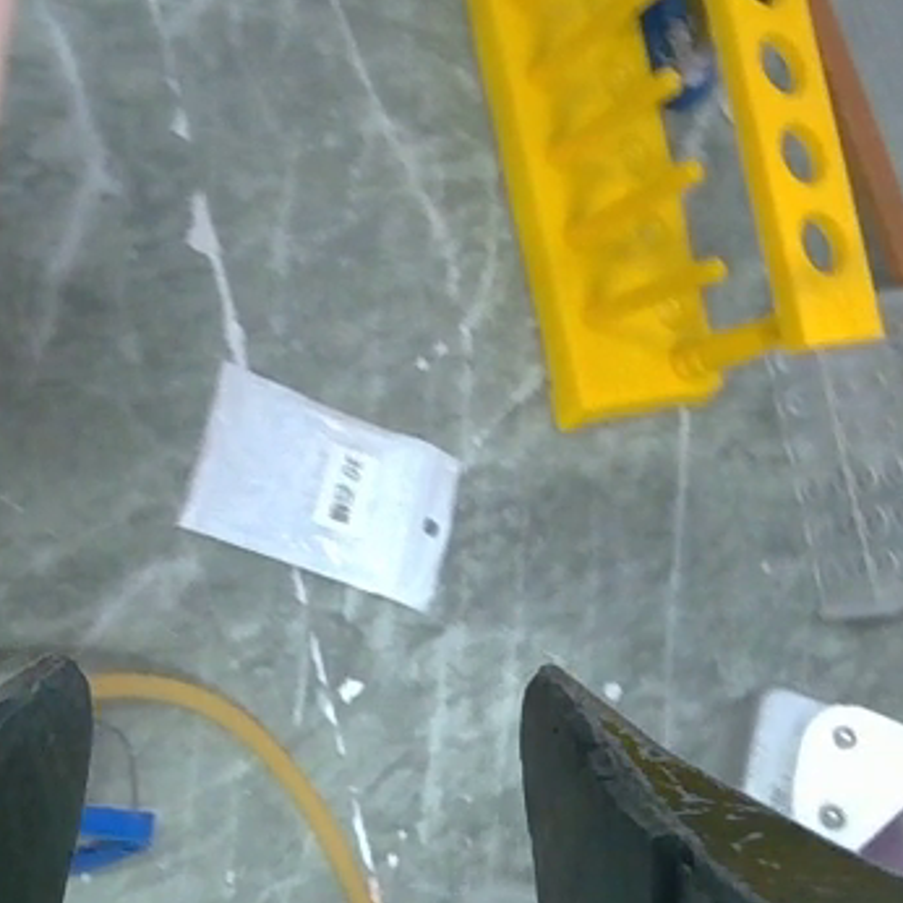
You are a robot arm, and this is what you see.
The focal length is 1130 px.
A grasp on the white packet requires a jaw opening of about 5.7 cm.
Lengthwise, the white packet comes in at around 9.4 cm.
Of the amber rubber tubing at pixel x=118, y=687 and the yellow rack, the one sitting further away is the yellow rack.
